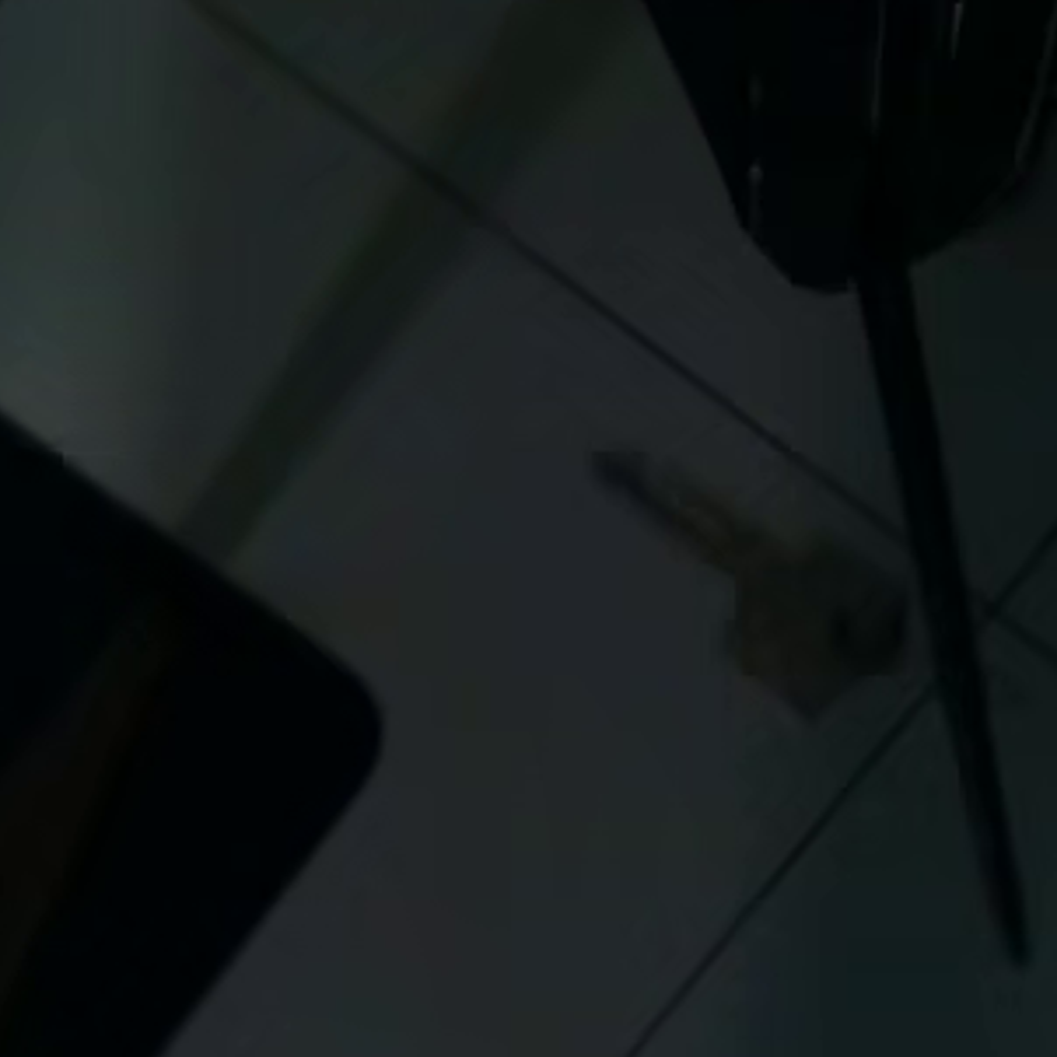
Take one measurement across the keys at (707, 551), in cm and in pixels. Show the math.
Actual span ~ 18.1 cm
Edge pixels: (597, 477), (885, 670)
Span in pixels = sqrt((885 - 597)**2 + (670 - 477)**2) = 347 px
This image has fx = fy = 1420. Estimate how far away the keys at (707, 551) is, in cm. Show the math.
Distance = focal length * actual span / span in pixels = 1420 * 18.1 / 347 = 74.1 cm
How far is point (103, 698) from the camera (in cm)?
73.4
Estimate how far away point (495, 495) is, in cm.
75.4
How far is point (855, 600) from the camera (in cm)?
73.5
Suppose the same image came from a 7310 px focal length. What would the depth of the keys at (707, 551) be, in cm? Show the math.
Distance = focal length * actual span / span in pixels = 7310 * 18.1 / 347 = 381.3 cm
